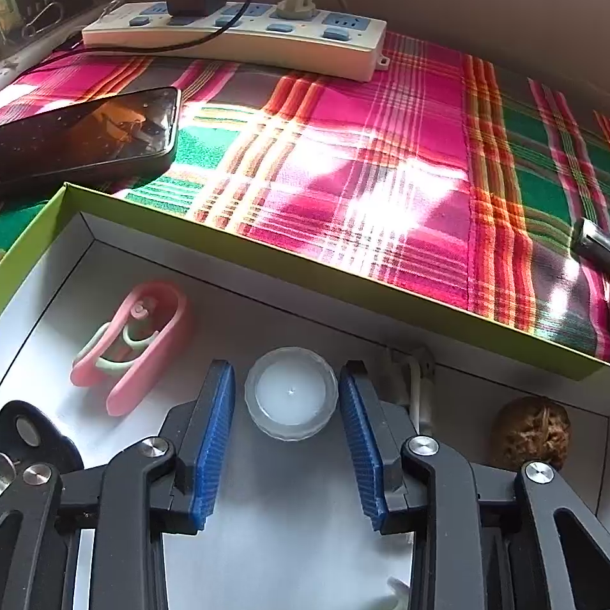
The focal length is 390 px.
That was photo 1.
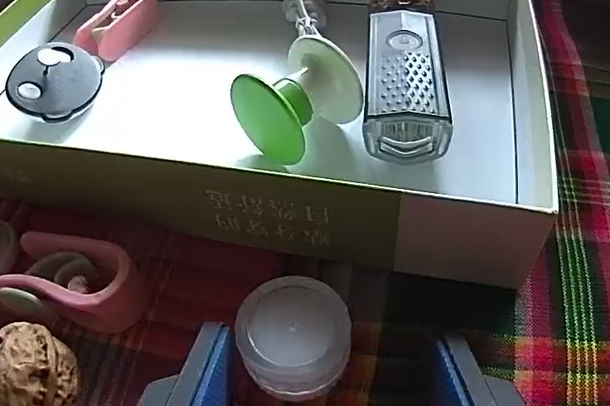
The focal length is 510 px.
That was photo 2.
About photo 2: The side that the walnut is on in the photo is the left.
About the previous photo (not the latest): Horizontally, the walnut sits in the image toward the right.
